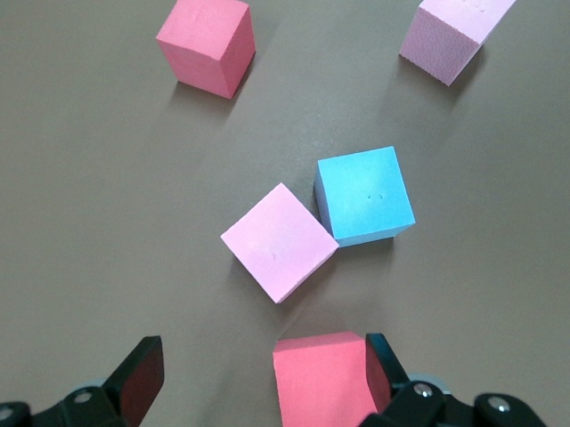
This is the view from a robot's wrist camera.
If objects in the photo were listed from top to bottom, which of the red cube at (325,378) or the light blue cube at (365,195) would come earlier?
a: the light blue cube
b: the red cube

a

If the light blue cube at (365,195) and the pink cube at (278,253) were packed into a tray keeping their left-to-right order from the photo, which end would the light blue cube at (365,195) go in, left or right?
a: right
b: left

a

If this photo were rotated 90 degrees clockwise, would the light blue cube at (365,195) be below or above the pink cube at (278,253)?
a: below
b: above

a

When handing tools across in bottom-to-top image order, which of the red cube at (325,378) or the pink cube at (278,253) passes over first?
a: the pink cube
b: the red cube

b

